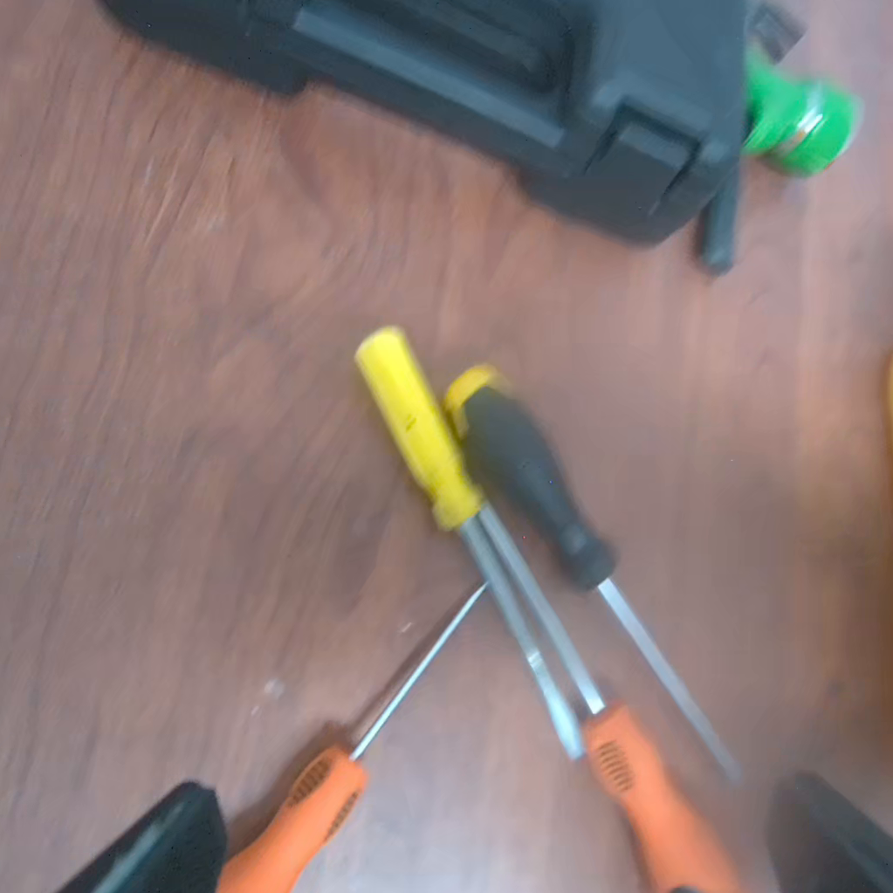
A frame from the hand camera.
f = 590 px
What is the depth gap between the gripper fingertips and the black-handled screwdriver located at (525,477), along the approach direction only? Round it. -> 12 cm more.
How far must I translate sideways so my jaws align with the yellow-handled screwdriver located at (416,427)? Round it. -> Maybe 3 cm to the left.
How far from the camera would you say the yellow-handled screwdriver located at (416,427) is? Round it. -> Estimated at 21 cm.
